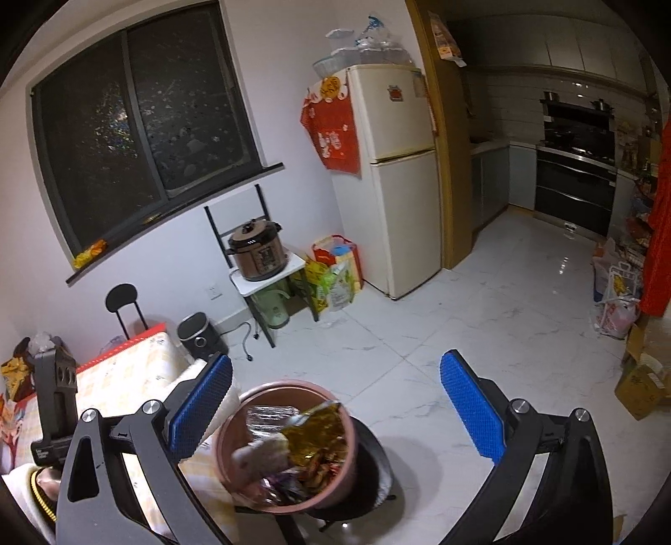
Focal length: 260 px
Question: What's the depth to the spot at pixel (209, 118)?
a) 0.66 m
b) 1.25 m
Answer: b

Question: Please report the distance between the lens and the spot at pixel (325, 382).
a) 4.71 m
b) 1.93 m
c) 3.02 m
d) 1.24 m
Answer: d

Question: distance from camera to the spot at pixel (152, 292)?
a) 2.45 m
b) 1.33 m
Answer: b

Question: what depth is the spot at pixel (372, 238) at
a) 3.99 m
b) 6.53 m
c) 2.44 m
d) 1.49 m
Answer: d

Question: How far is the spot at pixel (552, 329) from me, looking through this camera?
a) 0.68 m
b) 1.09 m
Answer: b

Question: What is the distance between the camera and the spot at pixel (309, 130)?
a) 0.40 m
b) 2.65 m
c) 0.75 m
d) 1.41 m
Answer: d

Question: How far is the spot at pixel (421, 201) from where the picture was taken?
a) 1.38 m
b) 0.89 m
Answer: a

